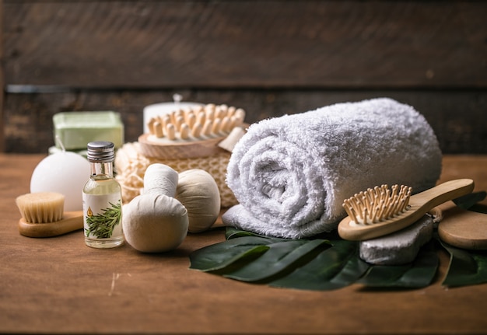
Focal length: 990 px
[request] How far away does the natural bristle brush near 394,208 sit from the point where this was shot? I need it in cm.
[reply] 99.1
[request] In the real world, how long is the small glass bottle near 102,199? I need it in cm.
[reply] 11.1
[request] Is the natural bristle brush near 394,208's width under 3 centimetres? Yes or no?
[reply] no
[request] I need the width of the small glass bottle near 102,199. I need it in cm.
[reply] 4.0
